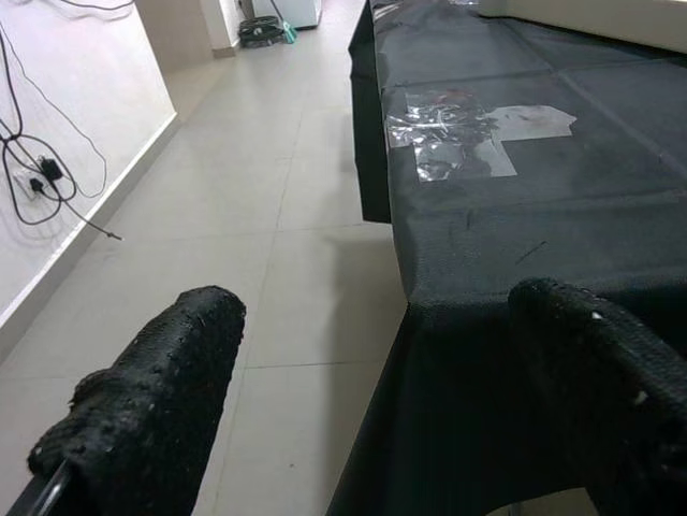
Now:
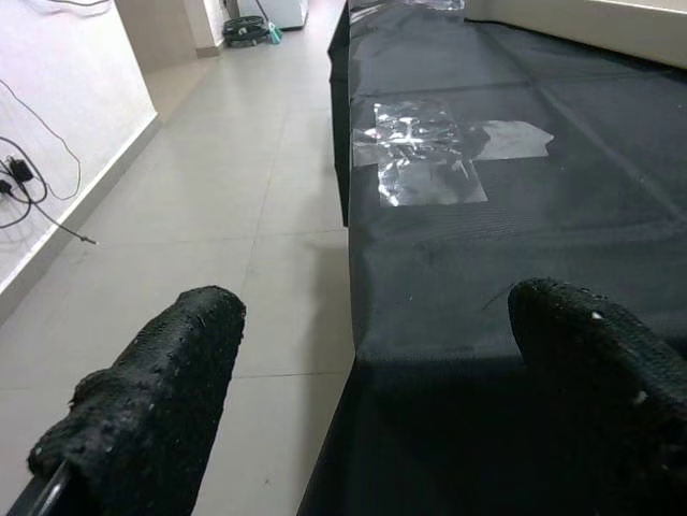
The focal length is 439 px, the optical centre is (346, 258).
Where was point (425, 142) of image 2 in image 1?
[455, 125]
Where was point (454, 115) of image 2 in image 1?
[481, 101]
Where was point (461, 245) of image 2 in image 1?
[494, 212]
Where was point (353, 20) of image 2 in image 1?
[377, 17]
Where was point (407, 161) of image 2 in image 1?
[440, 142]
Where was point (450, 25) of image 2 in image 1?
[472, 19]
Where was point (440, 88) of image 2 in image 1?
[466, 77]
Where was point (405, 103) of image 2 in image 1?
[433, 92]
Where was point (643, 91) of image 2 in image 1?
[661, 76]
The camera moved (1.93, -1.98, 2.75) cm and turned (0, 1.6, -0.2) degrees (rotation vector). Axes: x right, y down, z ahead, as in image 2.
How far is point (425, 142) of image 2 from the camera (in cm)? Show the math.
Match in image 1: (455, 125)
Lens distortion: small
With the camera's turn undone = (455, 125) rotated by (0, -1.6, 0.2) degrees = (443, 126)
Parallax in x = 443 - 425 = 18 px
Pixels from centre = 443 - 346 = 97 px
Depth = (focal length × move right - pixels from centre × move ahead) / parallax = (439 × 1.93 - 97 × 2.75) / 18 = (847.27 - 266.75) / 18 = 580.52 / 18 = 32.3 cm
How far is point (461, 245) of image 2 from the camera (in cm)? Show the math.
Match in image 1: (494, 212)
Lens distortion: small
With the camera's turn undone = (494, 212) rotated by (0, -1.6, 0.2) degrees = (481, 213)
Parallax in y = 213 - 245 = -32 px
Pixels from centre = 213 - 258 = -45 px
Depth = (focal length × move down - pixels from centre × move ahead) / parallax = (439 × (-1.98) - (-45) × 2.75) / (-32) = (-869.22 - (-123.75)) / (-32) = -745.47 / (-32) = 23.3 cm
